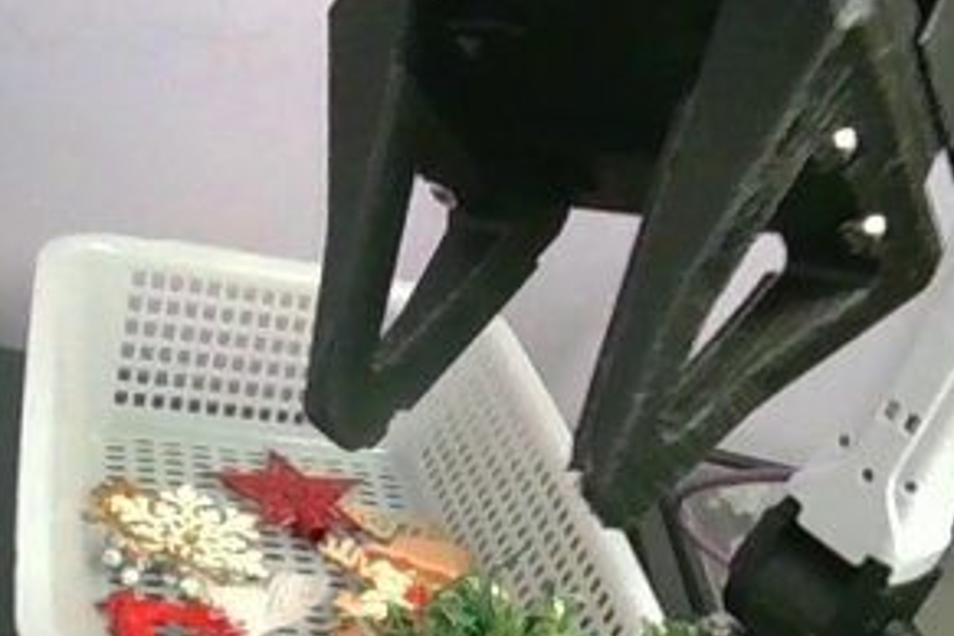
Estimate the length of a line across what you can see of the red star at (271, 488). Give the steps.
Physical span ≈ 7.4 cm
Edges: (221, 472), (349, 515)
Span in the image = √((349 − 221)² + (515 − 472)²) = 135 px
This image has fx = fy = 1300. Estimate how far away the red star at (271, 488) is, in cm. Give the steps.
Depth = focal length × physical span ÷ span in the image = 1300 × 7.4 ÷ 135 = 71.3 cm
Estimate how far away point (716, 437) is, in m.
0.202
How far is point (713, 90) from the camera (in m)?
0.181
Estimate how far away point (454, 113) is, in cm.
23.4
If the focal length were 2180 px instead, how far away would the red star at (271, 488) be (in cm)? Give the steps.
Depth = focal length × physical span ÷ span in the image = 2180 × 7.4 ÷ 135 = 119.5 cm
